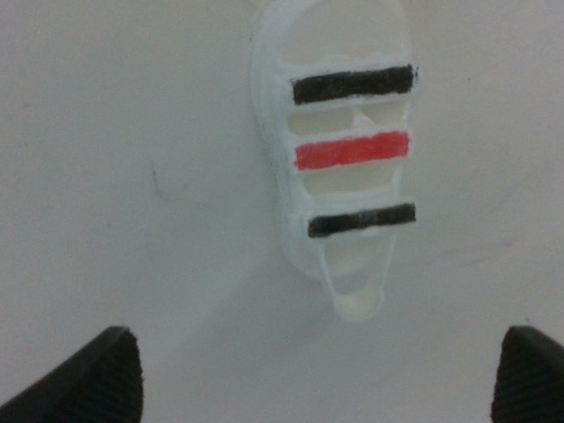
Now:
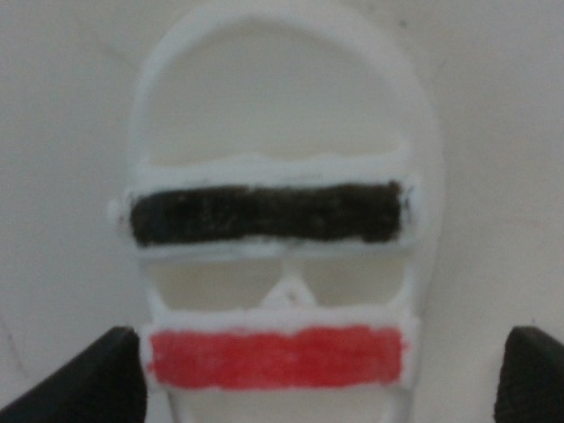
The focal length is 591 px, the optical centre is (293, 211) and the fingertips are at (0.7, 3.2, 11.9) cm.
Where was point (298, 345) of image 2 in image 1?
[374, 141]
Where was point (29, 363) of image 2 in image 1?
[164, 189]
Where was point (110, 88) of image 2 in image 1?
[242, 20]
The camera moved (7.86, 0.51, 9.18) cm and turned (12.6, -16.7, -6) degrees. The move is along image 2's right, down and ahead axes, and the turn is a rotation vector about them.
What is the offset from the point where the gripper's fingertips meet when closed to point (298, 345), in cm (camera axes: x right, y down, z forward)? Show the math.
In image 1: (374, 141)
Lens distortion: small
With the camera's turn undone = (374, 141) rotated by (-12.6, 16.7, 6) degrees = (563, 291)
Shift in x = 563 - 298 = 265 px
Pixels from centre = 563 - 293 = 270 px
Depth = (focal length * move right - pixels from centre * move ahead) / shift = (591 * 7.86 - 270 * 9.18) / 265 = (4645.26 - 2478.6) / 265 = 2166.66 / 265 = 8.2 cm
Right of the camera = (x - centre x) * depth / focal length = (298 - 293) * 8.2 / 591 = 0.1 cm
Down from the camera = (y - centre y) * depth / focal length = (345 - 211) * 8.2 / 591 = 1.9 cm
From the fingertips = (right, down, depth) - fingertips = (0.1, 1.9, 8.2) - (0.7, 3.2, 11.9) = (-0.6, -1.3, -3.7) cm
Is that point where the fingertips would close? no
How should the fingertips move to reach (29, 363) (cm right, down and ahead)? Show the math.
In image 1: (164, 189)
Lens distortion: small
With the camera's turn undone = (164, 189) rotated by (-12.6, 16.7, 6) degrees = (334, 316)
Shift in x = 334 - 29 = 305 px
Pixels from centre = 334 - 293 = 41 px
Depth = (focal length * move right - pixels from centre * move ahead) / shift = (591 * 7.86 - 41 * 9.18) / 305 = (4645.26 - 376.38) / 305 = 4268.88 / 305 = 14.0 cm
Right of the camera = (x - centre x) * depth / focal length = (29 - 293) * 14.0 / 591 = -6.3 cm
Down from the camera = (y - centre y) * depth / focal length = (363 - 211) * 14.0 / 591 = 3.6 cm
From the fingertips = (right, down, depth) - fingertips = (-6.3, 3.6, 14.0) - (0.7, 3.2, 11.9) = (-7.0, 0.4, 2.1) cm
Is that point where the fingertips would close? no
